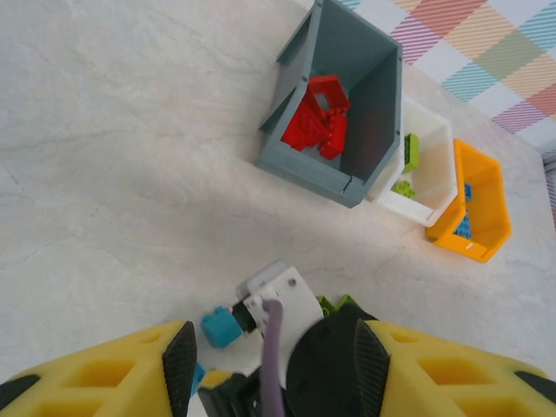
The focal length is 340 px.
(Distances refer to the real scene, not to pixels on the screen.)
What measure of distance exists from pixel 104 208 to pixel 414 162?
0.468 metres

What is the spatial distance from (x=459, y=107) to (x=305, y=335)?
770 millimetres

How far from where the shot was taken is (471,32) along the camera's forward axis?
63.9 cm

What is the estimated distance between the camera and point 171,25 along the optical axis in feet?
1.529

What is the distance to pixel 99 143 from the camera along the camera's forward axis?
37.2 centimetres

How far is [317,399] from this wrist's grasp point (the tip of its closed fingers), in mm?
76

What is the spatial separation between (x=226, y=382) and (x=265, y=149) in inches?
10.02

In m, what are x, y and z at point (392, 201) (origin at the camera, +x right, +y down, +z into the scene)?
(0.175, -0.013, 0.501)

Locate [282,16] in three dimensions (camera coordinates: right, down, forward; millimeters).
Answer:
(17, -332, 580)

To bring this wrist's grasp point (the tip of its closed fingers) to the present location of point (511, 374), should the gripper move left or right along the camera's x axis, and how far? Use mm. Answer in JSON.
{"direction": "right", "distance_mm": 42}

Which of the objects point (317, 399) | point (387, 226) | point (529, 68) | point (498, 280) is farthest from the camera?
point (529, 68)

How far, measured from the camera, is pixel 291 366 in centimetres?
16.8

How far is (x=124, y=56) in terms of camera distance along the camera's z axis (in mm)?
419

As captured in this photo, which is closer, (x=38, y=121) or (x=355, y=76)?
(x=38, y=121)

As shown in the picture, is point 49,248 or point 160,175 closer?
point 49,248

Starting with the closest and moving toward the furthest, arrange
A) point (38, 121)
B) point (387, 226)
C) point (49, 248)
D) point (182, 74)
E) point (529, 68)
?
point (49, 248) < point (38, 121) < point (182, 74) < point (387, 226) < point (529, 68)

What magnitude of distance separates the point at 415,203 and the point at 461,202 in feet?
0.235

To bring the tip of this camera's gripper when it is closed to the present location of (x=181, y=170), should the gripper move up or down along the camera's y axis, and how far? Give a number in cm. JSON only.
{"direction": "up", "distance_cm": 8.2}

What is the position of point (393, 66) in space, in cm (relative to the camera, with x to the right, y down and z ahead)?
(17.4, -20.6, 48.8)

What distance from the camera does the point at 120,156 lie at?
0.378 metres

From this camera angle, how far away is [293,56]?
482mm

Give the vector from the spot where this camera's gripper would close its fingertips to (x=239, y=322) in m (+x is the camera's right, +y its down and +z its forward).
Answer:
(-0.026, 0.049, 0.159)

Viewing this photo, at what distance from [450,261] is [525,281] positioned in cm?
21.8

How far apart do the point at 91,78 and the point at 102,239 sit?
0.628 feet

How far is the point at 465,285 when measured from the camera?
1.903ft

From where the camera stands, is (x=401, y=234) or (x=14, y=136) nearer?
(x=14, y=136)

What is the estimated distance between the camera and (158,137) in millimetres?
406
